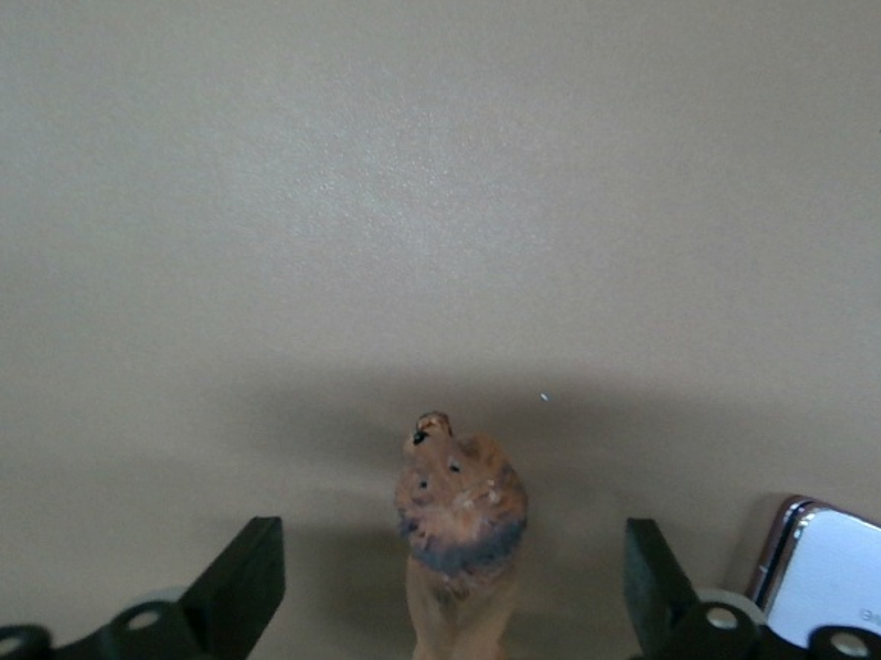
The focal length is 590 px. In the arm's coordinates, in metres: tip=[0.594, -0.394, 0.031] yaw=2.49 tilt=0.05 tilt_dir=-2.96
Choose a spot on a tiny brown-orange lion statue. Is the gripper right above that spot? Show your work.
Tiny brown-orange lion statue: at (462, 502)
Going straight down, the gripper lands at: (455, 533)
Error right in the image ≈ 0.002 m
Error up in the image ≈ 0.017 m
Image right, in the arm's axes = (cos(yaw), sin(yaw)) = (cos(2.49), sin(2.49)) = (-0.795, 0.606)
Image up, in the arm's axes = (-sin(yaw), cos(yaw)) = (-0.606, -0.795)
Move = error right * image right + error up * image up = 0.002 * (-0.795, 0.606) + 0.017 * (-0.606, -0.795) = (-0.012, -0.012) m
Goal = tip + move = (0.594, -0.394) + (-0.012, -0.012) = (0.582, -0.406) m
Length of the move = sqrt((-0.012)^2 + (-0.012)^2) = 0.017 m
Lined up (within 0.02 m)? 0.017 < 0.02, so yes
